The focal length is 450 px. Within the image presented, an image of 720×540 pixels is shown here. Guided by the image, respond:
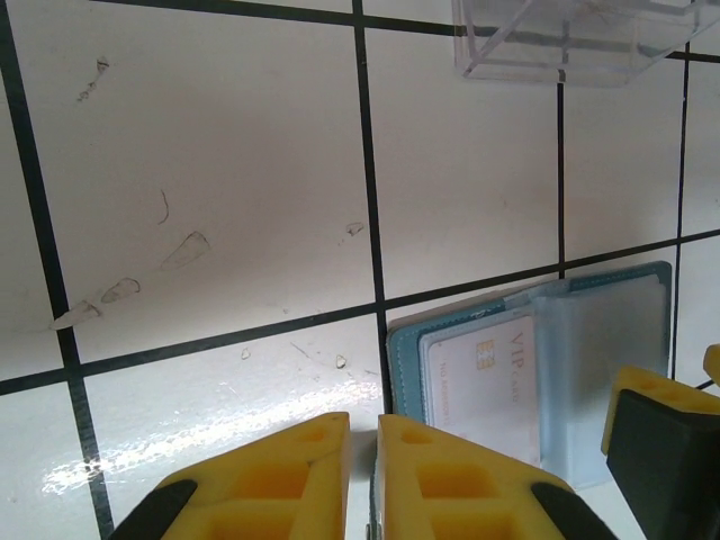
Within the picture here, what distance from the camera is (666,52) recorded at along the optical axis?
0.226m

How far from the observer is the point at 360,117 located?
0.155 meters

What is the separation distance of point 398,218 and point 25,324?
12.0 centimetres

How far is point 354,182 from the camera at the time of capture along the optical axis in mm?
156

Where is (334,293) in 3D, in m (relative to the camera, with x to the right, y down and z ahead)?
(-0.008, 0.007, 0.158)

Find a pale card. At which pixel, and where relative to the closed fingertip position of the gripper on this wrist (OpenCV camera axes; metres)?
(478, 377), offset (0.049, 0.010, 0.092)

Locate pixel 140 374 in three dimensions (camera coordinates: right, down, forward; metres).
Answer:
(-0.065, 0.030, 0.132)

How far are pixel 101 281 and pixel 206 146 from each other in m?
0.049

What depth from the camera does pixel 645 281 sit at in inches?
8.57

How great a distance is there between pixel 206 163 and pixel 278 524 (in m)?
0.107

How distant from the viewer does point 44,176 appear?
0.379 ft

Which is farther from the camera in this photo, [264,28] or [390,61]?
[390,61]

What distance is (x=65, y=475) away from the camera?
0.126m

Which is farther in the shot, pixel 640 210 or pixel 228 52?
pixel 640 210

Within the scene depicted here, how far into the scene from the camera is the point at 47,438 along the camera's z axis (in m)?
0.123

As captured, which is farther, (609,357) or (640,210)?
(640,210)

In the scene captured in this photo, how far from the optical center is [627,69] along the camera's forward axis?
215mm

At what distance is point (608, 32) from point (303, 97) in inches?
6.17
